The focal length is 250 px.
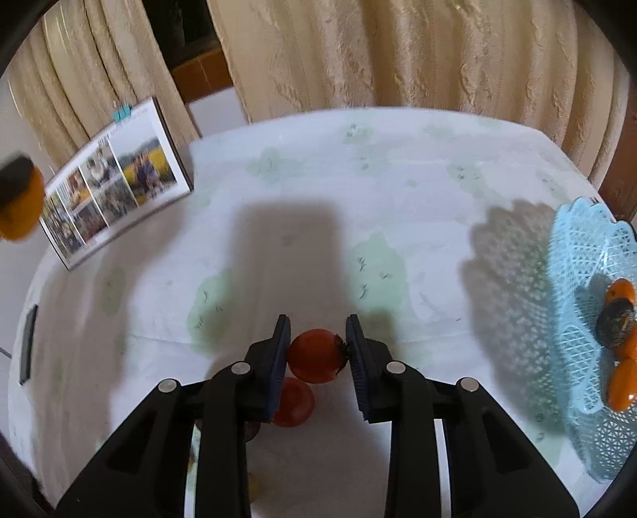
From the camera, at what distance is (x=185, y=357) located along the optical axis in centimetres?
15.2

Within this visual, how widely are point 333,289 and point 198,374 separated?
4.45 inches

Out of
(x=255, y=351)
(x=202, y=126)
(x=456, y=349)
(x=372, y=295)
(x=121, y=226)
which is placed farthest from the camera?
(x=202, y=126)

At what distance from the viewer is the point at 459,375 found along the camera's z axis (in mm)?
115

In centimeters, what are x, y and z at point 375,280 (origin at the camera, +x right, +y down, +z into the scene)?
(4.1, 1.3, 16.3)

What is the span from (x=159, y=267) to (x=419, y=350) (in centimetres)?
23.9

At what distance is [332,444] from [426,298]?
108 millimetres

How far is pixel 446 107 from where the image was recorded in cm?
43.4

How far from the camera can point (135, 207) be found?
262 mm

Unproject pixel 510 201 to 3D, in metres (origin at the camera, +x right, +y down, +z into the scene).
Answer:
(0.193, -0.059, 0.181)

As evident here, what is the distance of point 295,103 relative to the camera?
0.489 meters

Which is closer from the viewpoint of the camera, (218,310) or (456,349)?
(456,349)

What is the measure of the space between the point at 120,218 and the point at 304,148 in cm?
27.3

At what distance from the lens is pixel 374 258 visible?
173 mm

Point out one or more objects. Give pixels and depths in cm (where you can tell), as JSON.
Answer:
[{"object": "red tomato", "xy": [315, 355], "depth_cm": 10.3}, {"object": "light blue lattice basket", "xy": [573, 303]}, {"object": "dark fruit", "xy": [615, 323]}]

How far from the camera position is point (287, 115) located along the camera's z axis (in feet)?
1.686

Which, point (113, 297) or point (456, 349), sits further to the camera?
point (113, 297)

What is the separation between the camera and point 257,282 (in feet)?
0.590
